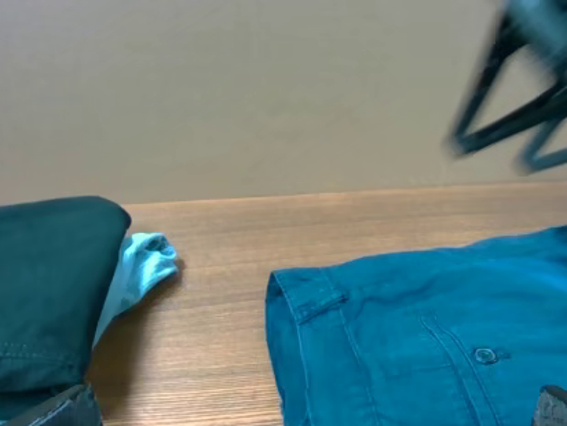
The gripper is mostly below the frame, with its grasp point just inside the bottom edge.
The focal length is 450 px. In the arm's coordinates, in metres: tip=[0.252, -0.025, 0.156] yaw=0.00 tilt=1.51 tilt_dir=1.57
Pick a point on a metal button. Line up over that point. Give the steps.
Metal button: pixel (486, 357)
Going straight down, the gripper lands: below the image
Gap right in the image ≈ 0.104 m
Gap up in the image ≈ 0.142 m
Image right, in the arm's axes = (cos(yaw), sin(yaw)) = (cos(0.00), sin(0.00)) = (1.000, 0.000)
Image up, in the arm's axes = (-sin(yaw), cos(yaw)) = (0.000, 1.000)
Move = gap right × image right + gap up × image up = 0.104 × (1.000, 0.000) + 0.142 × (0.000, 1.000) = (0.104, 0.142) m
New position = tip + move = (0.252, -0.025) + (0.104, 0.142) = (0.356, 0.117) m
Length of the move = √(0.104² + 0.142²) = 0.176 m
Lined up already (within 0.02 m)? 0.176 ≥ 0.02, so no
